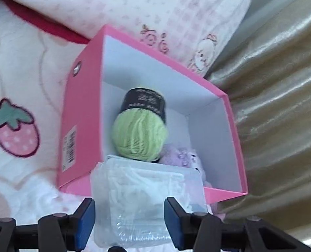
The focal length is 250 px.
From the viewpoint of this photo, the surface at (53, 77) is 34.6 centimeters away.
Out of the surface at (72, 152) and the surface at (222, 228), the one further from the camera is the surface at (72, 152).
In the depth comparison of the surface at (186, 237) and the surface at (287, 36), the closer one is the surface at (186, 237).
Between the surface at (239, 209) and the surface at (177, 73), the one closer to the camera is the surface at (177, 73).
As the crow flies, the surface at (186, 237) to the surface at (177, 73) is 34.4 centimeters.
